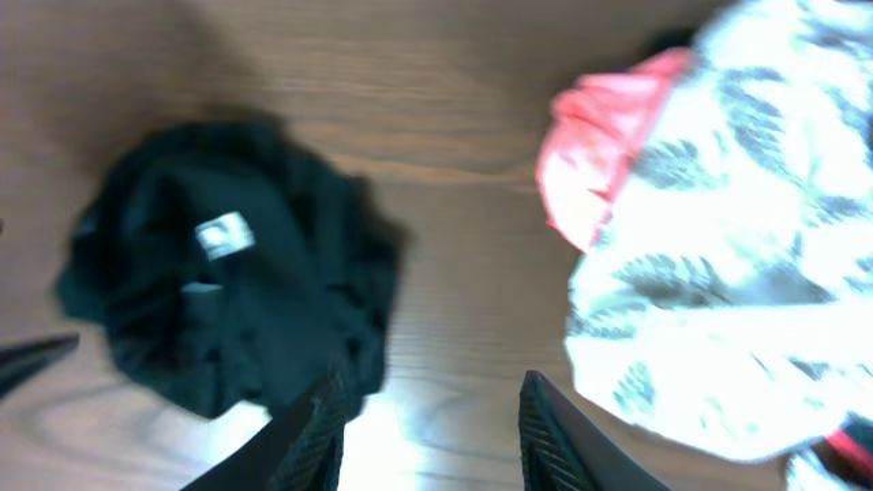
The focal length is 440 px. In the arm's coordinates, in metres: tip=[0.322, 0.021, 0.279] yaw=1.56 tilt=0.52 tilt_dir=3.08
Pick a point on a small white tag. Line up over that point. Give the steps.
Small white tag: pixel (225, 237)
Where the gripper would land: (425, 312)
Offset right in the image ≈ -0.152 m
Offset up in the image ≈ 0.058 m
Image right, in the arm's axes = (cos(yaw), sin(yaw)) = (cos(1.56), sin(1.56)) = (0.011, 1.000)
Image up, in the arm's axes = (-sin(yaw), cos(yaw)) = (-1.000, 0.011)
Move = offset right · image right + offset up · image up = -0.152 · (0.011, 1.000) + 0.058 · (-1.000, 0.011) = (-0.060, -0.151) m
New position = tip + move = (0.322, 0.021) + (-0.060, -0.151) = (0.262, -0.130) m
Length of the move = √((-0.060)² + (-0.151)²) = 0.162 m
Lined up already (within 0.02 m)? 0.162 ≥ 0.02, so no
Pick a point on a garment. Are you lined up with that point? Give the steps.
Garment: pixel (607, 109)
Where the gripper would land: (425, 312)
Offset right in the image ≈ 0.144 m
Offset up in the image ≈ 0.164 m
Image right, in the arm's axes = (cos(yaw), sin(yaw)) = (cos(1.56), sin(1.56)) = (0.011, 1.000)
Image up, in the arm's axes = (-sin(yaw), cos(yaw)) = (-1.000, 0.011)
Move = offset right · image right + offset up · image up = 0.144 · (0.011, 1.000) + 0.164 · (-1.000, 0.011) = (-0.162, 0.146) m
New position = tip + move = (0.322, 0.021) + (-0.162, 0.146) = (0.160, 0.167) m
Length of the move = √((-0.162)² + 0.146²) = 0.218 m
Lined up (within 0.02 m)? 0.218 ≥ 0.02, so no
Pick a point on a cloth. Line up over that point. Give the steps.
Cloth: pixel (228, 273)
Where the gripper would land: (425, 312)
Offset right in the image ≈ -0.145 m
Offset up in the image ≈ 0.031 m
Image right, in the arm's axes = (cos(yaw), sin(yaw)) = (cos(1.56), sin(1.56)) = (0.011, 1.000)
Image up, in the arm's axes = (-sin(yaw), cos(yaw)) = (-1.000, 0.011)
Move = offset right · image right + offset up · image up = -0.145 · (0.011, 1.000) + 0.031 · (-1.000, 0.011) = (-0.033, -0.145) m
New position = tip + move = (0.322, 0.021) + (-0.033, -0.145) = (0.289, -0.124) m
Length of the move = √((-0.033)² + (-0.145)²) = 0.149 m
Lined up already (within 0.02 m)? 0.149 ≥ 0.02, so no
